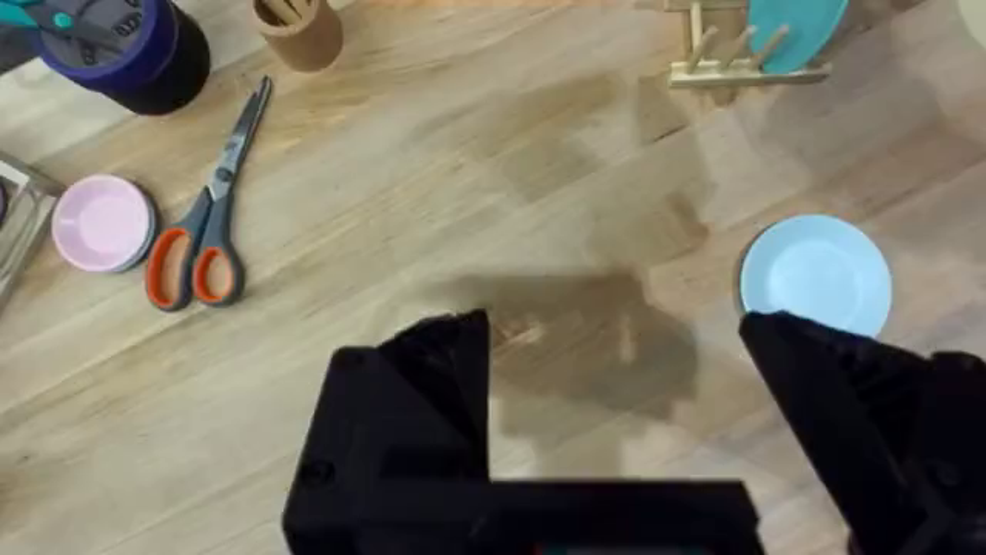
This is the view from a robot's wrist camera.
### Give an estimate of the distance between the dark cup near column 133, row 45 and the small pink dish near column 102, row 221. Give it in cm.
Around 14.7 cm.

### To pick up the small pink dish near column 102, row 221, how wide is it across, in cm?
Around 8.5 cm.

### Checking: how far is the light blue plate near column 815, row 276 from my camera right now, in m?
Around 0.440 m.

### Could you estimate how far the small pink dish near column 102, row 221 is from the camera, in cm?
Around 46.4 cm.

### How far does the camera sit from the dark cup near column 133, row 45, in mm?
Around 409 mm.

